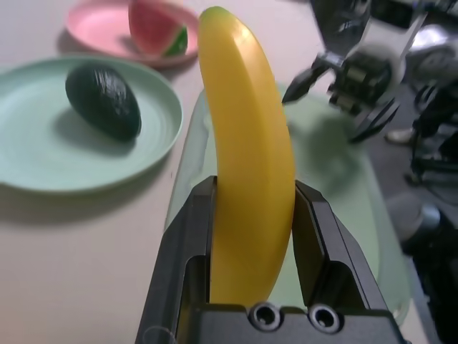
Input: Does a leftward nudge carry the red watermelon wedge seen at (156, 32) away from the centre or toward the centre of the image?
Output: away from the centre
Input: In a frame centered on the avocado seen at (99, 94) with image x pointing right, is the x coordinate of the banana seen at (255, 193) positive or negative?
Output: positive
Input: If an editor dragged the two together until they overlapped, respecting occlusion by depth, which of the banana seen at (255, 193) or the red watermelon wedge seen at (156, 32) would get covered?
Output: the red watermelon wedge
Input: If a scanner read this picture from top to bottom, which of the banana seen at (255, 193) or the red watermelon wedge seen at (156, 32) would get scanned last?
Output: the banana
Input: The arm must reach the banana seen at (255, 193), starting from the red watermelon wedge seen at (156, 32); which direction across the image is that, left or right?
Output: right
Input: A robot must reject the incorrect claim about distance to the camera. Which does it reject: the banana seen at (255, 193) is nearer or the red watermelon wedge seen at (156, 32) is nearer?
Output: the red watermelon wedge is nearer
